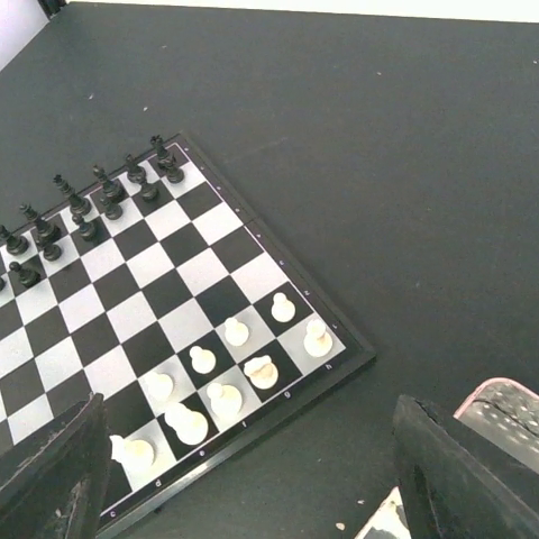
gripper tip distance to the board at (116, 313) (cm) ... 25.6
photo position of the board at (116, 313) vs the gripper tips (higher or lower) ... higher
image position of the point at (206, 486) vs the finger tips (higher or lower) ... lower
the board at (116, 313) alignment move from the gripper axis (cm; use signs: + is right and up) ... -9.9, -10.3
